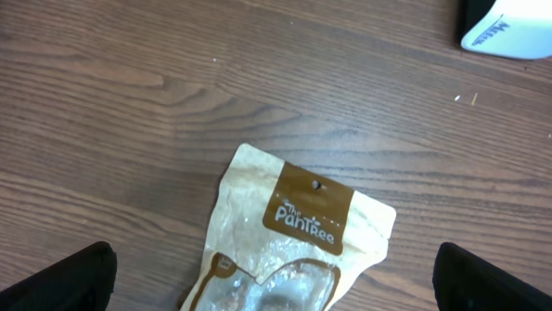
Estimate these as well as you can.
Q1. depth of the surface at (511, 12)
A: 90.1 centimeters
B: 57.9 centimeters
C: 37.2 centimeters
D: 23.9 centimeters
A1. D

Q2. Estimate depth: the surface at (201, 97).
A: 17.5 centimeters
B: 28.3 centimeters
A2. B

Q3. Give the depth of the surface at (108, 4) relative to the camera.
A: 28.5 centimeters
B: 14.1 centimeters
A3. A

Q4. What depth does the camera see the surface at (124, 15) at?
A: 86.4 centimeters
B: 49.6 centimeters
C: 28.5 centimeters
D: 150.5 centimeters
A4. C

